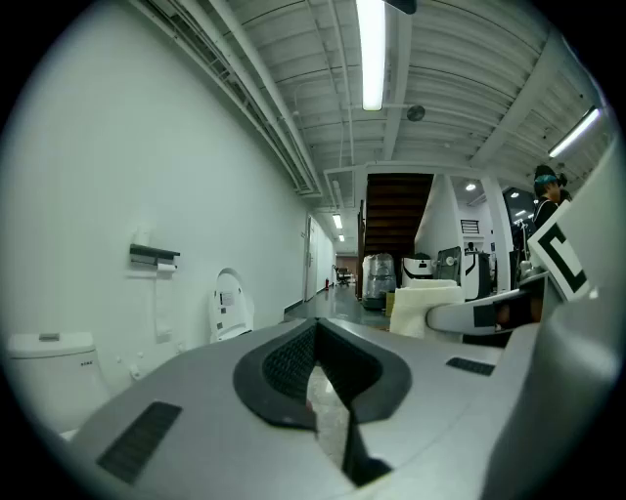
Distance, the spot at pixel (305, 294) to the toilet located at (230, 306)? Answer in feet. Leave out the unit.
7.5
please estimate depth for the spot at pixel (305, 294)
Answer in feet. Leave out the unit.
10.3
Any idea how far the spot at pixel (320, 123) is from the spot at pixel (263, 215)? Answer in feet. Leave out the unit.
4.7
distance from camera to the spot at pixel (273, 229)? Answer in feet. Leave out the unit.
6.4
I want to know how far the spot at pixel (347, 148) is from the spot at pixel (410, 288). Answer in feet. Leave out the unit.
8.1
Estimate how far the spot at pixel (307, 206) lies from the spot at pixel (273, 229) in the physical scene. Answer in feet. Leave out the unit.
5.6
